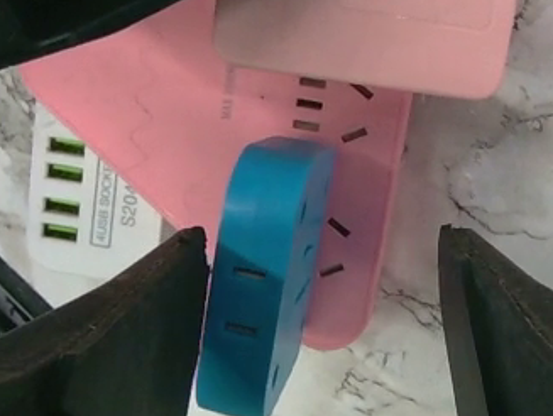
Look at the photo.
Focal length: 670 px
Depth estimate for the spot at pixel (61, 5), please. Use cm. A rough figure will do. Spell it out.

Eleven centimetres.

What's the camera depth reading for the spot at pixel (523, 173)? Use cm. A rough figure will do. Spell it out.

Twenty centimetres.

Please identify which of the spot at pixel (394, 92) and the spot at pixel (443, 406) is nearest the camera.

The spot at pixel (394, 92).

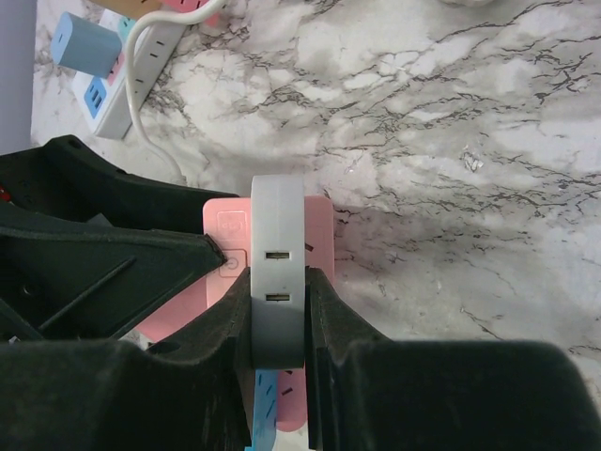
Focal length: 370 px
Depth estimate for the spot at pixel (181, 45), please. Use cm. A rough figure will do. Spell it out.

Thirty-three centimetres.

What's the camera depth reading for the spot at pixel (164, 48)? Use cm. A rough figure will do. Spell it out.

Thirty-three centimetres.

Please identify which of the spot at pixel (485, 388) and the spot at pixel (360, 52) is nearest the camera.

The spot at pixel (485, 388).

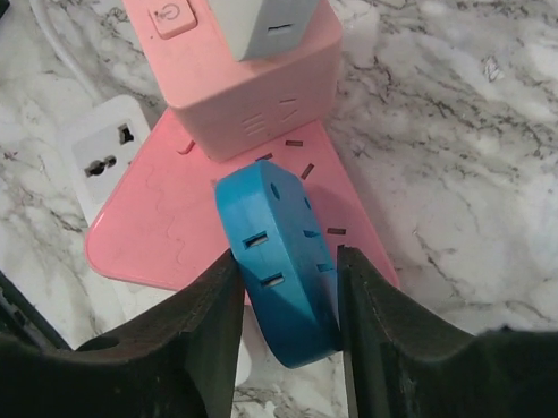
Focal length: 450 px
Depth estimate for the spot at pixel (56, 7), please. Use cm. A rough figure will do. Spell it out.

Thirty centimetres.

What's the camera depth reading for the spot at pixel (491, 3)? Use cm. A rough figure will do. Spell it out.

Eighteen centimetres.

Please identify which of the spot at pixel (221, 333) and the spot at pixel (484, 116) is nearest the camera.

The spot at pixel (221, 333).

